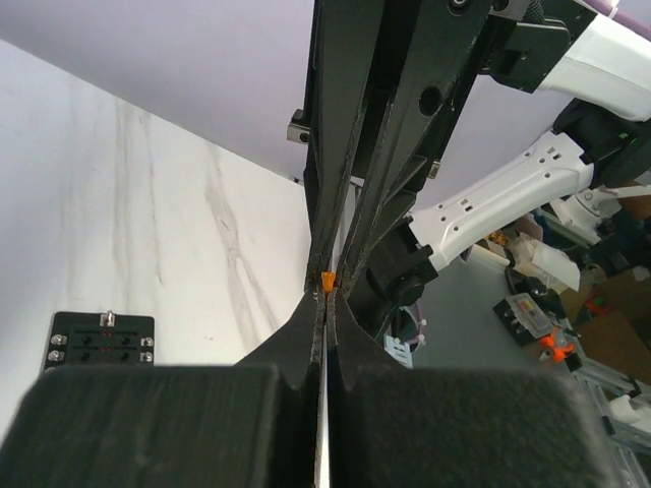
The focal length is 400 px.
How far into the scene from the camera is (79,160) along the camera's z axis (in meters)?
0.492

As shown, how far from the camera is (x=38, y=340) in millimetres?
339

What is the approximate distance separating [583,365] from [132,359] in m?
0.757

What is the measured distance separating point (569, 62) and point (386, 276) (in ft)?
0.892

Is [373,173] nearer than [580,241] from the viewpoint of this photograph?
Yes

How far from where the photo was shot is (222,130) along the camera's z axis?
656 mm

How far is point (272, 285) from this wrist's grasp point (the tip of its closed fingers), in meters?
0.370

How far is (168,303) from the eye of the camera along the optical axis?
1.387 feet

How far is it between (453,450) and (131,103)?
0.723 meters

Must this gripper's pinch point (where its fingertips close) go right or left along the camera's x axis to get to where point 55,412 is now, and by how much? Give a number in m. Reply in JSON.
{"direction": "left", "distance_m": 0.017}

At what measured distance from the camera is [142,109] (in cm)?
62.3

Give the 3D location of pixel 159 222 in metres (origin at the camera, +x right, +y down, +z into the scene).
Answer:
(-0.205, -0.029, 0.490)

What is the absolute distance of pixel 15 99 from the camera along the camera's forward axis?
0.507 m

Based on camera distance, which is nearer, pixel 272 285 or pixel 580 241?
pixel 272 285

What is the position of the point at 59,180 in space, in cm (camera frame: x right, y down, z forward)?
(-31.0, -7.6, 45.9)

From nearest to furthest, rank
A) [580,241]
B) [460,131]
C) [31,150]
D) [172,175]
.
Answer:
[31,150], [172,175], [460,131], [580,241]

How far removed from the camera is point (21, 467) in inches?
1.21

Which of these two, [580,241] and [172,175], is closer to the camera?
[172,175]

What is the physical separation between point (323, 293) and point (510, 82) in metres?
0.204

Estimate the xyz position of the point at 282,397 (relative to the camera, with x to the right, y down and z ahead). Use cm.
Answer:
(-0.4, 1.2, 3.3)

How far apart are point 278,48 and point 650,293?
2.219 metres

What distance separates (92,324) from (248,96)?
413 mm

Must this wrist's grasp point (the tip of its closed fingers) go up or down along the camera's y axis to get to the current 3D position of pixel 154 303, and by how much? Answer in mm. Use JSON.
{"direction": "down", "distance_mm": 43}

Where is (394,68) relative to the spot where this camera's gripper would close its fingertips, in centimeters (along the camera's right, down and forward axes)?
(3.2, -8.5, 0.1)

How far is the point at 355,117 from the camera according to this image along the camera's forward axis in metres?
0.147

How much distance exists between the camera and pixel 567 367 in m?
0.728

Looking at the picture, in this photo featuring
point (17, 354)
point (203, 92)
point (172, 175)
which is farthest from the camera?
point (203, 92)
